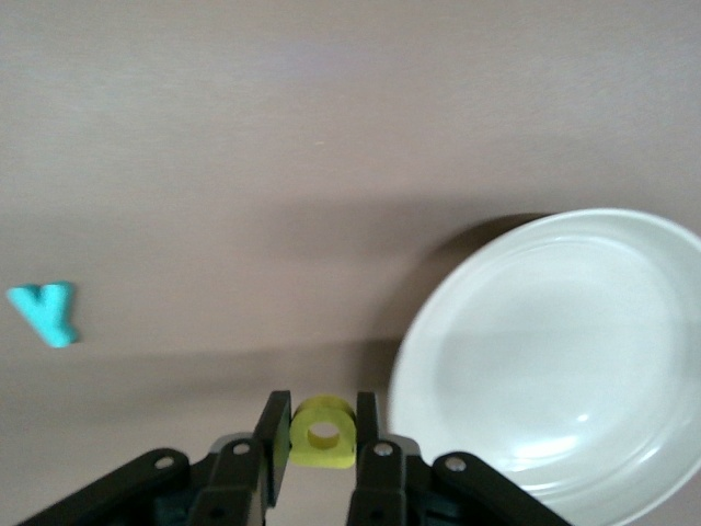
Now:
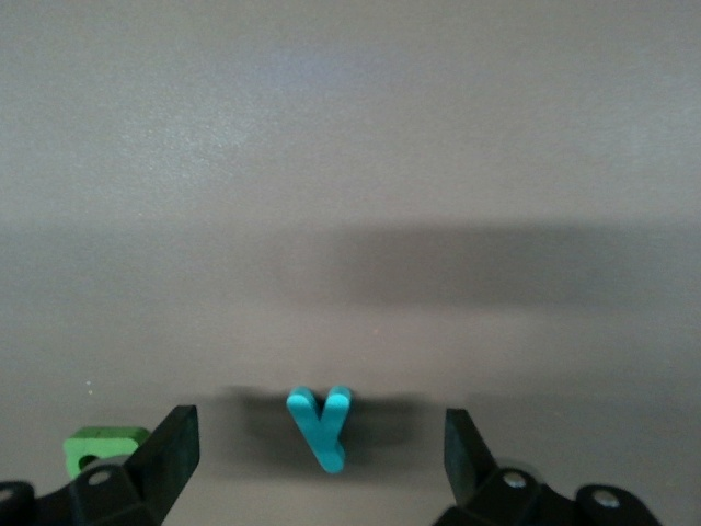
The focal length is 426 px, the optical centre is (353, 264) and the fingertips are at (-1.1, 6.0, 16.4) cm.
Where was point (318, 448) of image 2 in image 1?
[40, 328]
